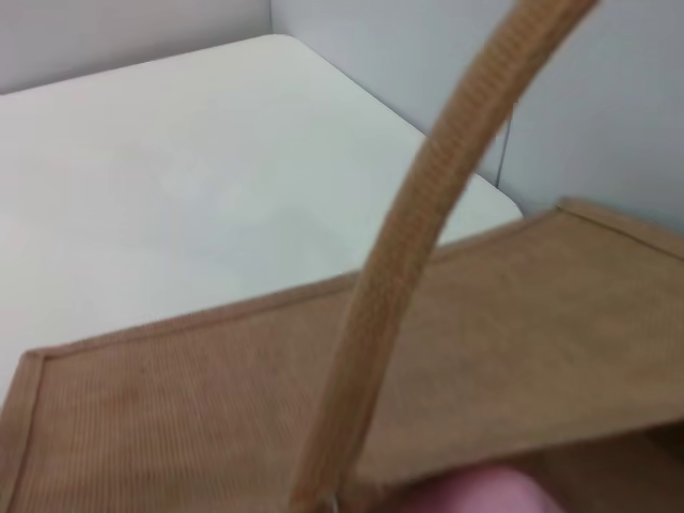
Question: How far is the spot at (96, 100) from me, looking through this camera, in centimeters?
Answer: 62.9 cm.

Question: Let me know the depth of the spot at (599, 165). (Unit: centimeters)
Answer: 42.0 cm.

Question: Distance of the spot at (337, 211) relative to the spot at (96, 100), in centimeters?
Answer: 29.2 cm.

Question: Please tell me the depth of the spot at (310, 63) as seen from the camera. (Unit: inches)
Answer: 27.5 in.

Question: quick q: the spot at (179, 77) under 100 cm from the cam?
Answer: Yes.

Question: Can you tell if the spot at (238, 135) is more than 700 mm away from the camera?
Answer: No.

